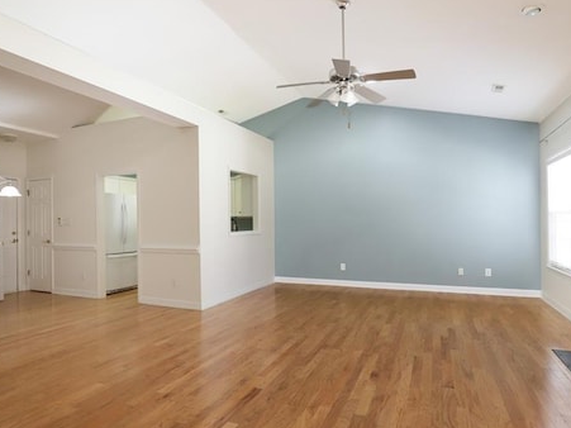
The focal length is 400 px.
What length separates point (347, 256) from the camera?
7654mm

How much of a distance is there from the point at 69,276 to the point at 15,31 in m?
4.79

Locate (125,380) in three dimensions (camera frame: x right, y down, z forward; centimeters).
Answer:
(-129, 134, 312)

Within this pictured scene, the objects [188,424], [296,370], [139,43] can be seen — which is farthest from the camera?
[139,43]

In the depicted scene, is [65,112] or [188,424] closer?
[188,424]

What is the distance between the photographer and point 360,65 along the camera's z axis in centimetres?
504

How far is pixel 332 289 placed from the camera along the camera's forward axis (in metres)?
7.37

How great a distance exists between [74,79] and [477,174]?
625 cm

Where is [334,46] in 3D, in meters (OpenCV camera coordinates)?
(0.57, -1.99, 4.73)

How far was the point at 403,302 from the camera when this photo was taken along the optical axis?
20.7 ft

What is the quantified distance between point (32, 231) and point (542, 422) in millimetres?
7890

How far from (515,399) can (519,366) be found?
0.78 meters

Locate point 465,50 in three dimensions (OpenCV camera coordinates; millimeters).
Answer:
(1863, -1710, 4230)

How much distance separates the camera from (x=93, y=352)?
3.79m

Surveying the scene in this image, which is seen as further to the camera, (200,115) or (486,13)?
(200,115)

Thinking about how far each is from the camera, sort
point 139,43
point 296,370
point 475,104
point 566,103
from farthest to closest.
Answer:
1. point 475,104
2. point 566,103
3. point 139,43
4. point 296,370

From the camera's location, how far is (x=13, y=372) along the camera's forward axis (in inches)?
128

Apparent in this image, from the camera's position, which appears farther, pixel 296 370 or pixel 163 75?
pixel 163 75

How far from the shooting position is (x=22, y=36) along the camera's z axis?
312 cm

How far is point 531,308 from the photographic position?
19.3 feet

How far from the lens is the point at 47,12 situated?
3.19m

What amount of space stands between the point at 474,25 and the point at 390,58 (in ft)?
3.92

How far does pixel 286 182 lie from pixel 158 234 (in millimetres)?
3015
